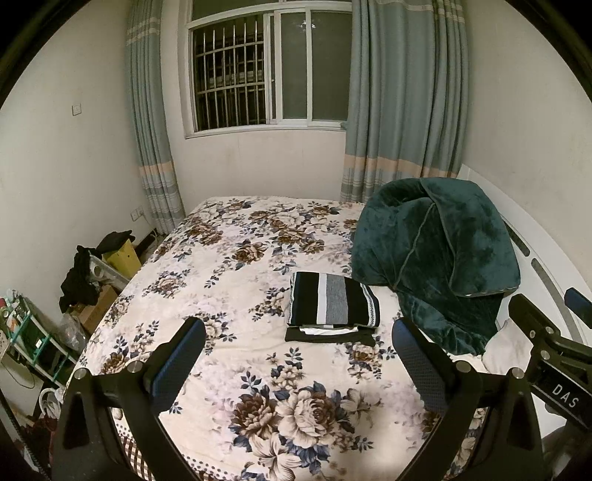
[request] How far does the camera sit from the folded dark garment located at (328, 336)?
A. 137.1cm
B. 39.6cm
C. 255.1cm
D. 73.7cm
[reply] D. 73.7cm
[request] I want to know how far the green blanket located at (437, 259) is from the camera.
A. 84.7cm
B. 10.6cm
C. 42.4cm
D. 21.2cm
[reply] A. 84.7cm
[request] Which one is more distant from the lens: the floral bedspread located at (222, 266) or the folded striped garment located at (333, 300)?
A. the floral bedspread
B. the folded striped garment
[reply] A. the floral bedspread
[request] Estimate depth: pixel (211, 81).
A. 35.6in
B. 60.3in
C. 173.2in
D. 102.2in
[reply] B. 60.3in
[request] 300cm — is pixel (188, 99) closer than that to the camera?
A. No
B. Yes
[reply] B. Yes
